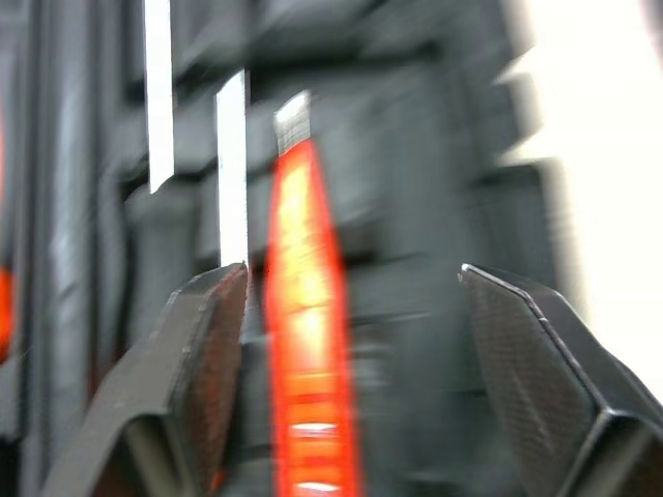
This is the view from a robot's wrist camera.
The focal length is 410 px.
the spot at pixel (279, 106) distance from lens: 5.2 inches.
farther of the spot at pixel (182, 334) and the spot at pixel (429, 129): The spot at pixel (429, 129).
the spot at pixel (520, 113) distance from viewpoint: 5.2 inches.
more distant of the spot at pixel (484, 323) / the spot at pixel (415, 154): The spot at pixel (415, 154).
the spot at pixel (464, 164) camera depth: 5.0 inches.
